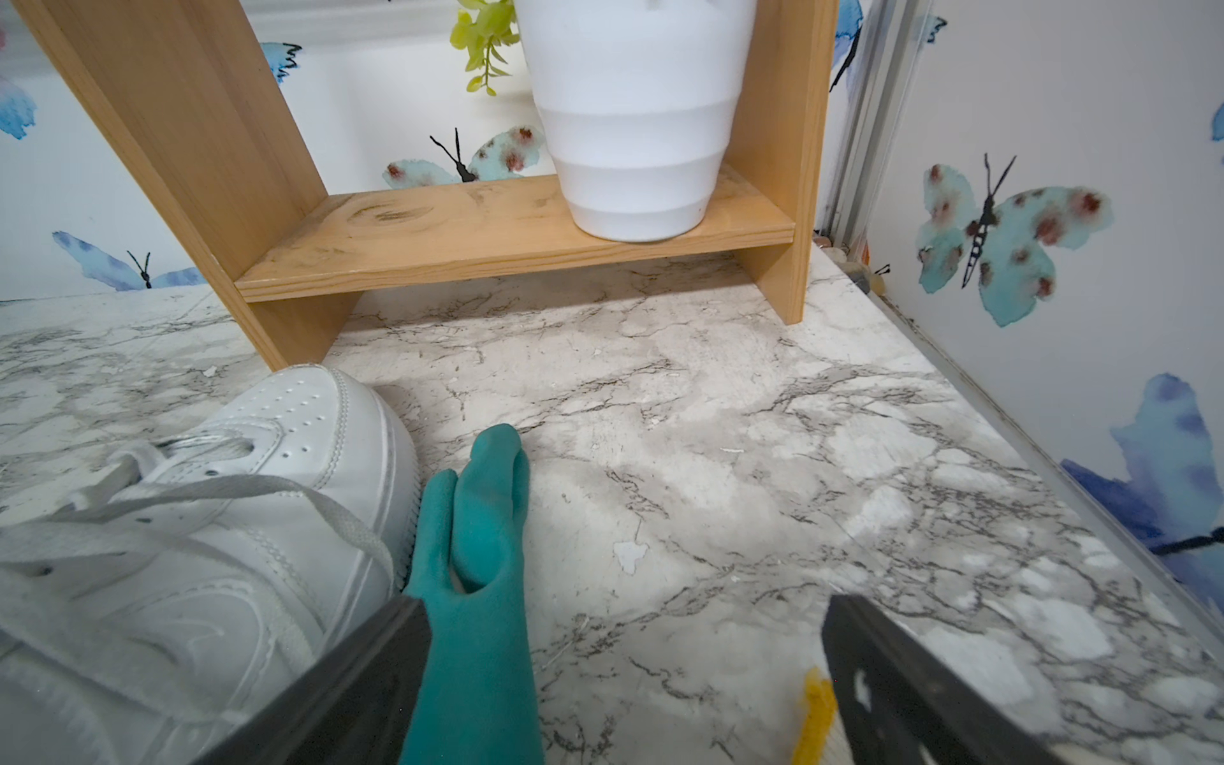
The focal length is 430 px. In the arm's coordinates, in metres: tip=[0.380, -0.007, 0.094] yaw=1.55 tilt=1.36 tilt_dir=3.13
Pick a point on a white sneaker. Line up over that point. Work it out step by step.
White sneaker: pixel (185, 588)
Spot straight below the gripper: (627, 745)
Offset right in the image ≈ -0.114 m
Offset up in the image ≈ 0.012 m
Image right, in the arm's axes = (cos(yaw), sin(yaw)) = (cos(1.55), sin(1.55)) = (0.021, 1.000)
Image up, in the arm's axes = (-sin(yaw), cos(yaw)) = (-1.000, 0.021)
Move = offset right × image right + offset up × image up = -0.114 × (0.021, 1.000) + 0.012 × (-1.000, 0.021) = (-0.014, -0.114) m
Goal = tip + move = (0.380, -0.007) + (-0.014, -0.114) = (0.366, -0.121) m
Distance to move = √((-0.014)² + (-0.114)²) = 0.115 m
Already lined up (within 0.02 m)? 0.115 ≥ 0.02, so no
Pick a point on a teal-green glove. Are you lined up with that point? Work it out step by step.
Teal-green glove: pixel (473, 715)
Spot straight below the gripper: (627, 745)
Offset right in the image ≈ -0.045 m
Offset up in the image ≈ -0.002 m
Image right, in the arm's axes = (cos(yaw), sin(yaw)) = (cos(1.55), sin(1.55)) = (0.021, 1.000)
Image up, in the arm's axes = (-sin(yaw), cos(yaw)) = (-1.000, 0.021)
Move = offset right × image right + offset up × image up = -0.045 × (0.021, 1.000) + (-0.002) × (-1.000, 0.021) = (0.001, -0.045) m
Goal = tip + move = (0.380, -0.007) + (0.001, -0.045) = (0.381, -0.052) m
Distance to move = √(0.001² + (-0.045)²) = 0.045 m
Lined up (within 0.02 m)? 0.045 ≥ 0.02, so no
